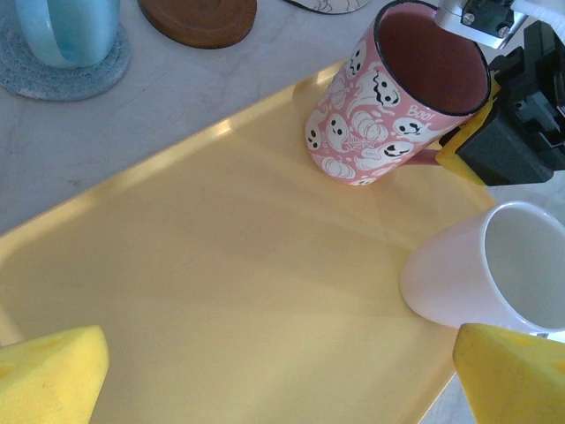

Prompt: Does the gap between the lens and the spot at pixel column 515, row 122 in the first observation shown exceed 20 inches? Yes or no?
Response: No.

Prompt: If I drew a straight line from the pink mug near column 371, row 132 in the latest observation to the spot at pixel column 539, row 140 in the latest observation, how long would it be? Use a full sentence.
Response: The Euclidean distance from the pink mug near column 371, row 132 in the latest observation to the spot at pixel column 539, row 140 in the latest observation measures 3.8 inches.

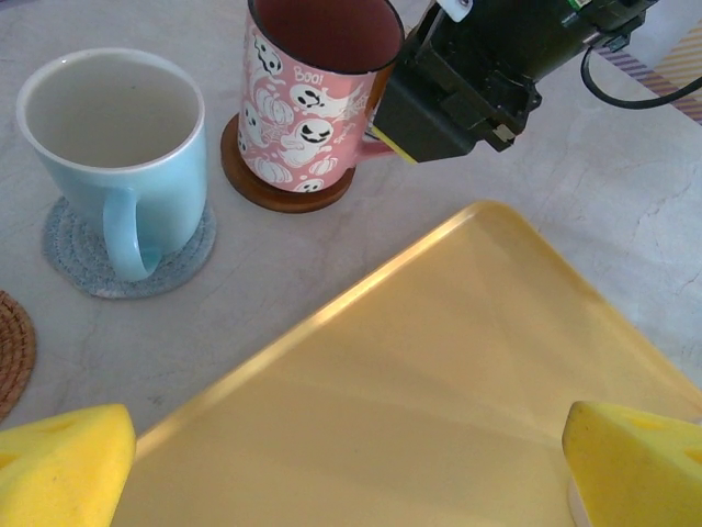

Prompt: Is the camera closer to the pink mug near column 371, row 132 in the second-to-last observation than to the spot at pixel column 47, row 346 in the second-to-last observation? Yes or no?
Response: No.

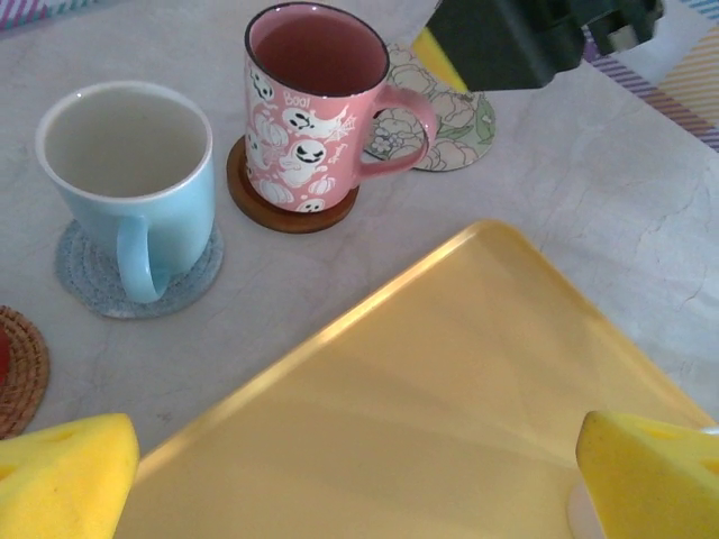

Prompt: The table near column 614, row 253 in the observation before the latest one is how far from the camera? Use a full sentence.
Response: The picture puts the table near column 614, row 253 in the observation before the latest one at a depth of 14.9 inches.

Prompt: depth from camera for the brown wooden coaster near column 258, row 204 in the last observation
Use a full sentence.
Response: The range from the camera to the brown wooden coaster near column 258, row 204 in the last observation is 13.3 inches.

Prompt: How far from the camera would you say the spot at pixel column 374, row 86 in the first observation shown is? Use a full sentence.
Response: The distance between the lens and the spot at pixel column 374, row 86 in the first observation shown is 8.2 inches.

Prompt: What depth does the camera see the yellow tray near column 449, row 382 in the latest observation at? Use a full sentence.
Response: The picture puts the yellow tray near column 449, row 382 in the latest observation at a depth of 12.2 inches.

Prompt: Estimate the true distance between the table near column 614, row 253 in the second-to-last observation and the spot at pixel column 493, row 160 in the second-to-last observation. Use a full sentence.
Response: Going straight from the table near column 614, row 253 in the second-to-last observation to the spot at pixel column 493, row 160 in the second-to-last observation covers 5.3 inches.

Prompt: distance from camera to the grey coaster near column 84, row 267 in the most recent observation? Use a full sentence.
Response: From where the picture was taken, the grey coaster near column 84, row 267 in the most recent observation is about 11.5 inches away.

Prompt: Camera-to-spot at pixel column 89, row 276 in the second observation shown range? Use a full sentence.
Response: From where the picture was taken, the spot at pixel column 89, row 276 in the second observation shown is about 10.6 inches away.

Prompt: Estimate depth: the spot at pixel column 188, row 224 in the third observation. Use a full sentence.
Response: The camera depth at the spot at pixel column 188, row 224 in the third observation is 9.7 inches.

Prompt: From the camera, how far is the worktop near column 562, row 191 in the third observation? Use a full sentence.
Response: The worktop near column 562, row 191 in the third observation appears at a camera distance of 16.9 inches.

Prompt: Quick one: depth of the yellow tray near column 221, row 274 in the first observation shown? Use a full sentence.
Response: Seen from the camera, the yellow tray near column 221, row 274 in the first observation shown lies at a depth of 9.9 inches.

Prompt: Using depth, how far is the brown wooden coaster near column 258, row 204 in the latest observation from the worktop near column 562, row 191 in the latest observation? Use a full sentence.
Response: The vector from the brown wooden coaster near column 258, row 204 in the latest observation to the worktop near column 562, row 191 in the latest observation has a length of 11.5 inches.

